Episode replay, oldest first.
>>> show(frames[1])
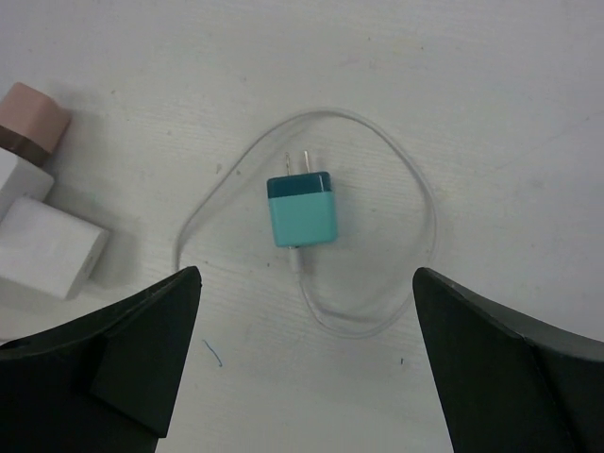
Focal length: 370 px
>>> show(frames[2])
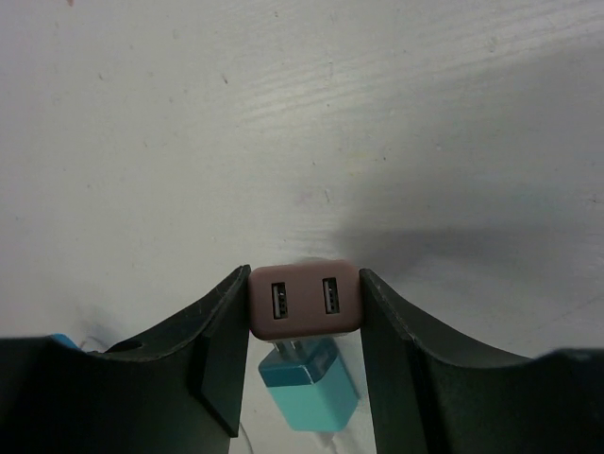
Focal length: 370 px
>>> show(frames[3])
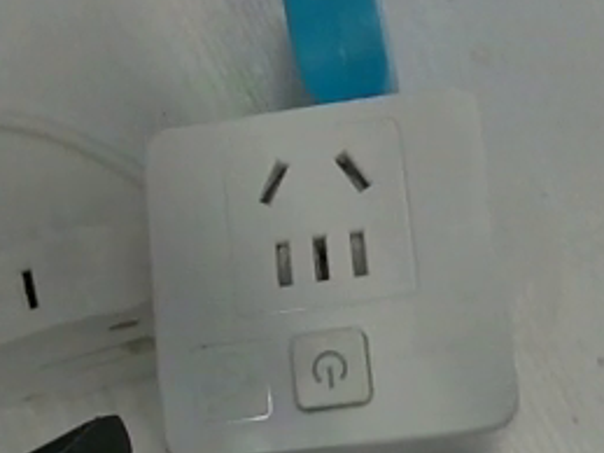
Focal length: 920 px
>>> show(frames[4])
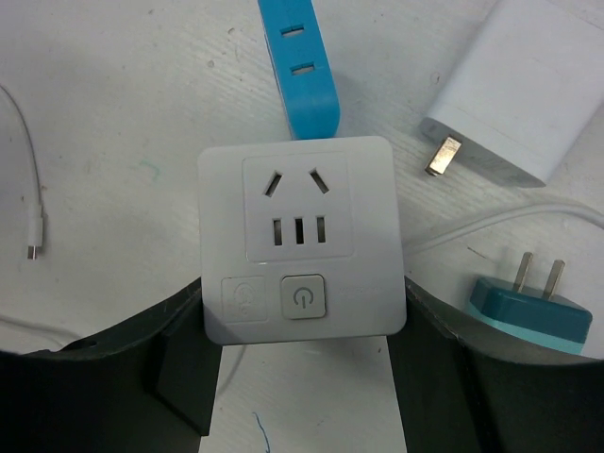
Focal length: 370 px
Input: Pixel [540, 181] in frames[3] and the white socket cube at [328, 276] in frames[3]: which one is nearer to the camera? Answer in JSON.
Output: {"value": "white socket cube at [328, 276] in frames[3]"}
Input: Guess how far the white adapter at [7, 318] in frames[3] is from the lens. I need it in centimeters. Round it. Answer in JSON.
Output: {"value_cm": 16}
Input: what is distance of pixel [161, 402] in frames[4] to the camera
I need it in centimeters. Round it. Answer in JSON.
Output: {"value_cm": 8}
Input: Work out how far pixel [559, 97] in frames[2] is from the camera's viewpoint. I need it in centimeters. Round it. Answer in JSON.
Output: {"value_cm": 12}
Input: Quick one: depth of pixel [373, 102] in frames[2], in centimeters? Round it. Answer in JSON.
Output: {"value_cm": 15}
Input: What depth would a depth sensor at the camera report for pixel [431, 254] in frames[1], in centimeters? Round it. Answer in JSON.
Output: {"value_cm": 25}
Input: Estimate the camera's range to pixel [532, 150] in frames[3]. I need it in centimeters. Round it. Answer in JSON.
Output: {"value_cm": 23}
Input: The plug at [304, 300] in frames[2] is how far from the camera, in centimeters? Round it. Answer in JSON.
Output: {"value_cm": 13}
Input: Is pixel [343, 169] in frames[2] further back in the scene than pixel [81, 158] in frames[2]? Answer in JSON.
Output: {"value": false}
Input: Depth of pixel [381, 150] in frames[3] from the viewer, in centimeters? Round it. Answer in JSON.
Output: {"value_cm": 16}
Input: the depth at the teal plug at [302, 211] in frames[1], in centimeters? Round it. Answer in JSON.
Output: {"value_cm": 23}
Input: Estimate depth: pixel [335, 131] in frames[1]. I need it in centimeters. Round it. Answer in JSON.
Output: {"value_cm": 25}
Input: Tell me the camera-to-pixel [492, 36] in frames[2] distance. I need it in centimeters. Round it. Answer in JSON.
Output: {"value_cm": 13}
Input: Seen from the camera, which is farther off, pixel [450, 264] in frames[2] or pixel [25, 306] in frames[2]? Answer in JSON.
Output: {"value": "pixel [25, 306] in frames[2]"}
